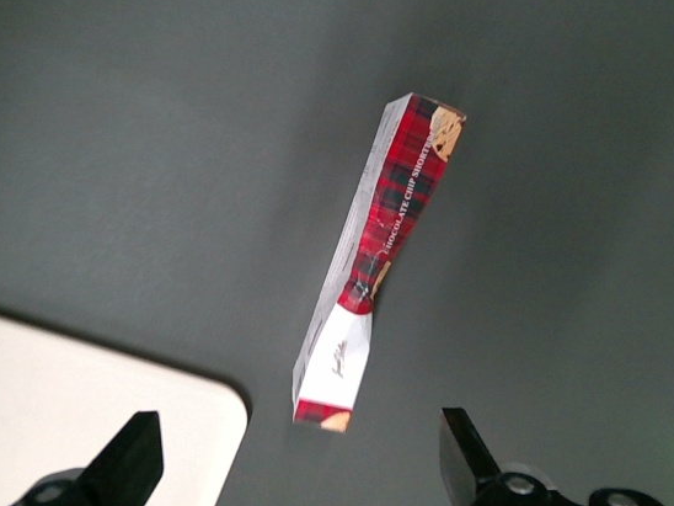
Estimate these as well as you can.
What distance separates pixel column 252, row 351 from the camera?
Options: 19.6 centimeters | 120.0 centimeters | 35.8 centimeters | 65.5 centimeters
35.8 centimeters
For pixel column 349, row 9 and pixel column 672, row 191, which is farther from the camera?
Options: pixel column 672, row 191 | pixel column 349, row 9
pixel column 672, row 191
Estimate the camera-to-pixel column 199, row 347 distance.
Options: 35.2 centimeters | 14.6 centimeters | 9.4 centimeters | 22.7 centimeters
35.2 centimeters
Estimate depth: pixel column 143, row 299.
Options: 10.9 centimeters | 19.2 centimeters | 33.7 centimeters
33.7 centimeters
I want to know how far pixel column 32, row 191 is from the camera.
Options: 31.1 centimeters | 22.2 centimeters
31.1 centimeters
